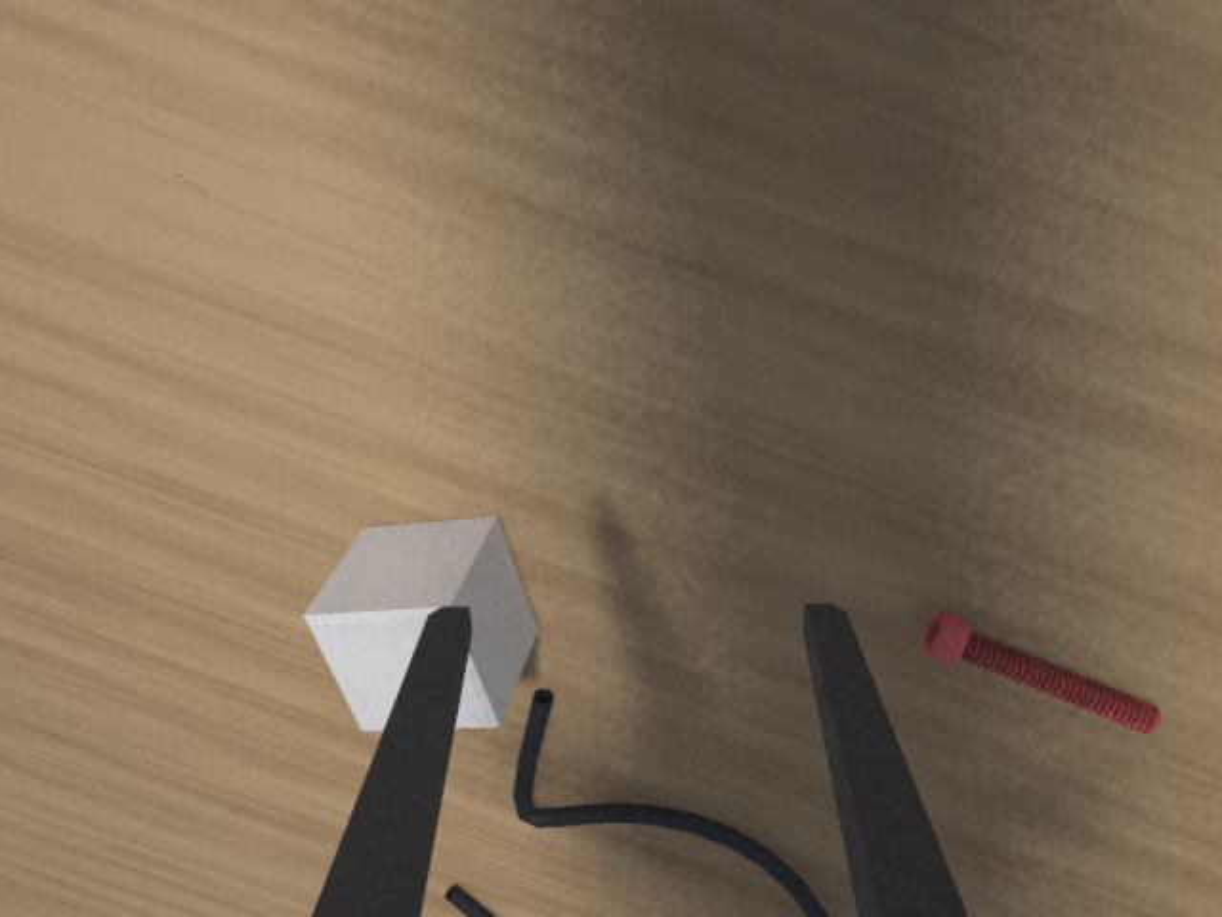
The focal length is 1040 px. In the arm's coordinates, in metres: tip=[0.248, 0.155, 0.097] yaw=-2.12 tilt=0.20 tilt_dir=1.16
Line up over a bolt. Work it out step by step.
Bolt: at (1033, 671)
Going straight down, the gripper lands at: (720, 327)
Error right in the picture ≈ 0.062 m
Error up in the picture ≈ -0.062 m
Picture right, in the arm's axes = (cos(yaw), sin(yaw)) = (cos(-2.12), sin(-2.12)) = (-0.522, -0.853)
Picture up, in the arm's axes = (-sin(yaw), cos(yaw)) = (0.853, -0.522)
Move = error right × picture right + error up × picture up = 0.062 × (-0.522, -0.853) + (-0.062) × (0.853, -0.522) = (-0.085, -0.021) m
New position = tip + move = (0.248, 0.155) + (-0.085, -0.021) = (0.163, 0.134) m
Length of the move = √((-0.085)² + (-0.021)²) = 0.088 m
Already lined up (within 0.02 m)? 0.088 ≥ 0.02, so no
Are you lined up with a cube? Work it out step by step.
Cube: at (396, 606)
Going straight down, the gripper lands at: (720, 327)
Error right in the picture ≈ -0.053 m
Error up in the picture ≈ -0.046 m
Picture right, in the arm's axes = (cos(yaw), sin(yaw)) = (cos(-2.12), sin(-2.12)) = (-0.522, -0.853)
Picture up, in the arm's axes = (-sin(yaw), cos(yaw)) = (0.853, -0.522)
Move = error right × picture right + error up × picture up = -0.053 × (-0.522, -0.853) + (-0.046) × (0.853, -0.522) = (-0.012, 0.069) m
New position = tip + move = (0.248, 0.155) + (-0.012, 0.069) = (0.236, 0.224) m
Length of the move = √((-0.012)² + 0.069²) = 0.070 m
Lined up (within 0.02 m)? 0.070 ≥ 0.02, so no
